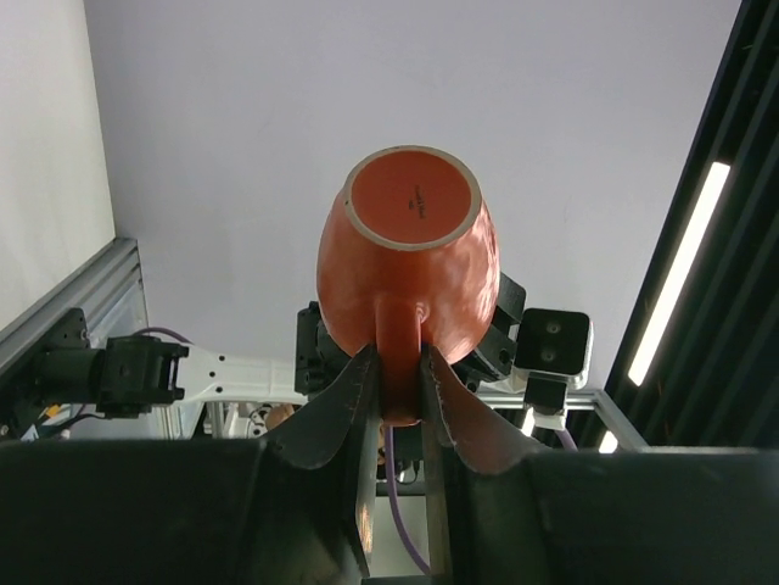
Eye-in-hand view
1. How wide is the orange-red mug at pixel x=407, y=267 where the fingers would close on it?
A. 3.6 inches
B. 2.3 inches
B
